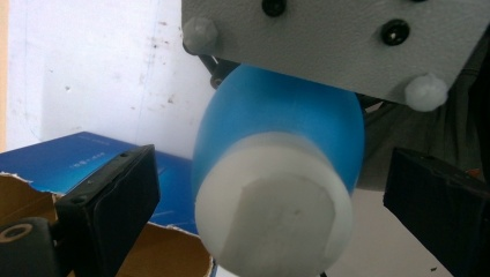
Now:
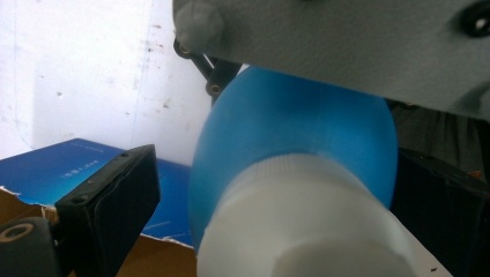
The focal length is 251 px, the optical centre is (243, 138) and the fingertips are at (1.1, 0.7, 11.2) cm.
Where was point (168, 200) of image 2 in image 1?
[170, 192]
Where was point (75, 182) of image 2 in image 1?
[82, 174]
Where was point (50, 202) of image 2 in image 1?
[60, 190]
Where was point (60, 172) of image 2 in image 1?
[69, 163]
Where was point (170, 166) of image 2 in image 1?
[173, 161]
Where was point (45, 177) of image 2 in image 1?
[55, 166]
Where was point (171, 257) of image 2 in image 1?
[174, 247]
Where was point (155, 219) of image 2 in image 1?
[159, 208]
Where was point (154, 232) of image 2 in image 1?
[158, 220]
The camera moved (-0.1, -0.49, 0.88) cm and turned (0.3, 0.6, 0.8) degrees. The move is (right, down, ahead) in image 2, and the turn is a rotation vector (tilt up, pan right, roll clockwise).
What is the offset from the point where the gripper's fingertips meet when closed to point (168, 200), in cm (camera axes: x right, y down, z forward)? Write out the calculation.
Same point in image 1: (170, 192)
Lens distortion: small
Without the rotation = (170, 192) rotated by (-0.3, -0.6, -0.8) degrees = (168, 195)
Shift in y = 195 − 200 = -5 px, too small to triangulate
Estimated depth ≈ 27.0 cm
Right of the camera = (x − centre x) × depth ÷ focal length = (168 − 243) × 27.0 ÷ 251 = -8.1 cm
Down from the camera = (y − centre y) × depth ÷ focal length = (200 − 138) × 27.0 ÷ 251 = 6.7 cm
Offset = (right, down, depth) − fingertips = (-8.1, 6.7, 27.0) − (1.1, 0.7, 11.2) = (-9.2, 6.0, 15.8) cm
Would closing now pinch that exact spot? no
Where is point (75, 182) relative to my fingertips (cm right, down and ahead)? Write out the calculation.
Same point in image 1: (82, 174)
Lens distortion: small
Without the rotation = (82, 174) rotated by (-0.3, -0.6, -0.8) degrees = (79, 178)
Shift in x = 79 − 75 = 4 px, too small to triangulate
Estimated depth ≈ 25.5 cm
Right of the camera ≈ -17.3 cm
Down from the camera ≈ 4.6 cm
Offset = (right, down, depth) − fingertips = (-17.3, 4.6, 25.5) − (1.1, 0.7, 11.2) = (-18.4, 3.9, 14.3) cm
Would closing now pinch that exact spot? no
